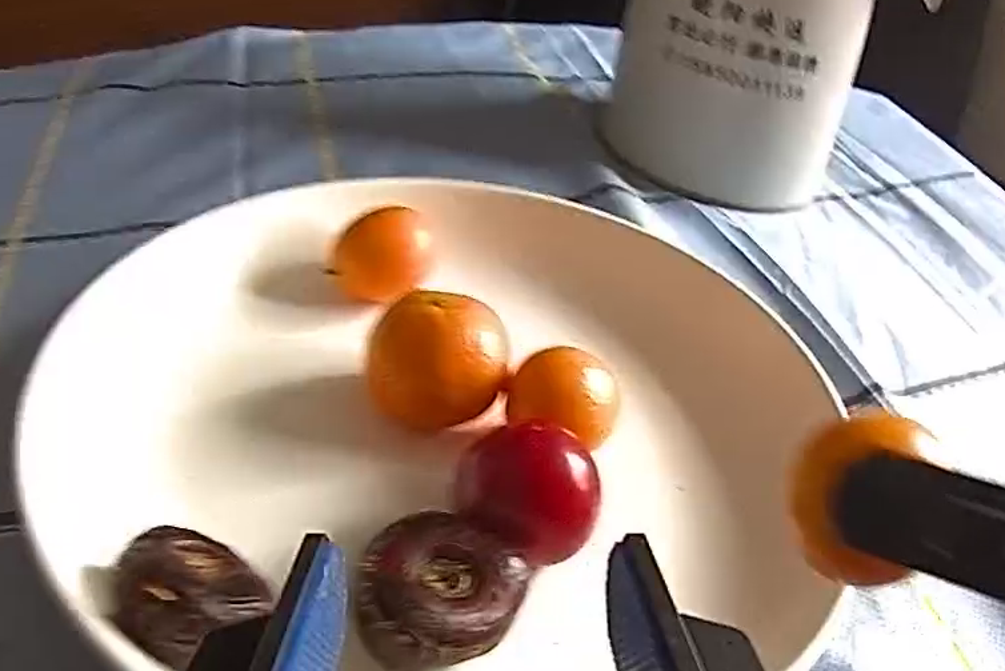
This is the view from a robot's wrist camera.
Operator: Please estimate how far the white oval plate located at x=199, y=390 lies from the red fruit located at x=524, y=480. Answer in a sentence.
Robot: The distance is about 4.8 inches.
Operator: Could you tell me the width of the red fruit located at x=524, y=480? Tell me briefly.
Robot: Just about 1.5 inches.
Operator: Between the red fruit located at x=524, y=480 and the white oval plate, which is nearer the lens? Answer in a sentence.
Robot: The red fruit is closer.
